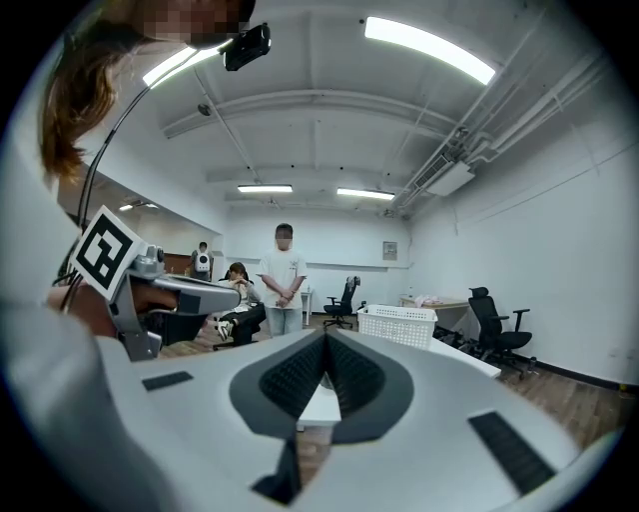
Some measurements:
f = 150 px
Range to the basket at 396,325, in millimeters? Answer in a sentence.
The distance from the camera to the basket at 396,325 is 579 mm.

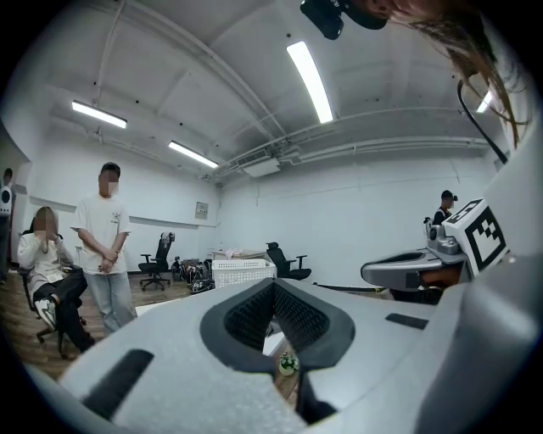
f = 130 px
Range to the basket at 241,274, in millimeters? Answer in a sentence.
The distance from the camera to the basket at 241,274 is 642 mm.

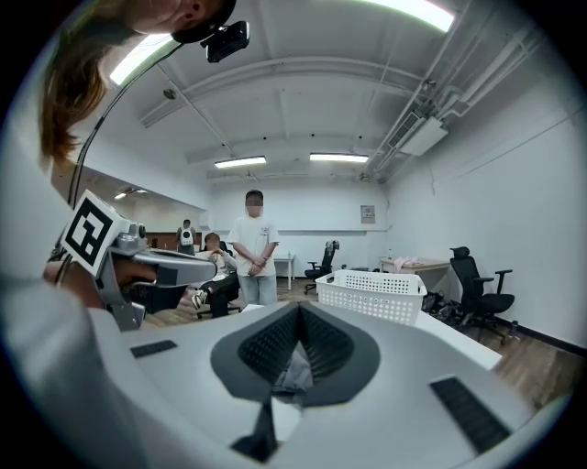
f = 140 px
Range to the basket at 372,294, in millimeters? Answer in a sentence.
The distance from the camera to the basket at 372,294 is 359 mm.

